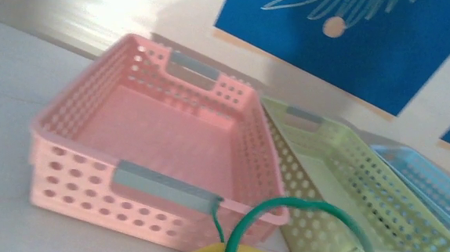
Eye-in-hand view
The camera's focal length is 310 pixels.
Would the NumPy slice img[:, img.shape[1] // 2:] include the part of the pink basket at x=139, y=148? no
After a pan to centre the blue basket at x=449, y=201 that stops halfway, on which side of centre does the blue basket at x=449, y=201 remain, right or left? right
